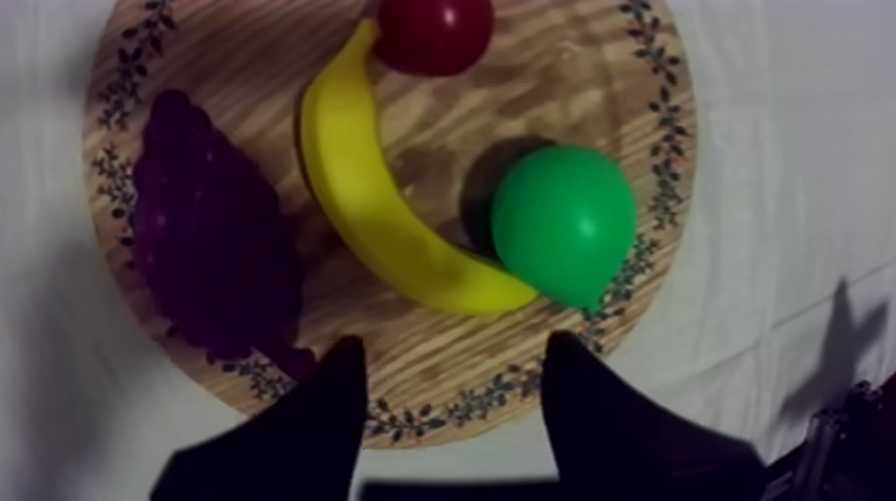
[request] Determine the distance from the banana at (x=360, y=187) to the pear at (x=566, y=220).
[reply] 8.6 centimetres.
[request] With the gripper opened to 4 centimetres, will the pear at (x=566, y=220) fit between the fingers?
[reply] No.
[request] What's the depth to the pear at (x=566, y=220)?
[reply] 20.9 centimetres.
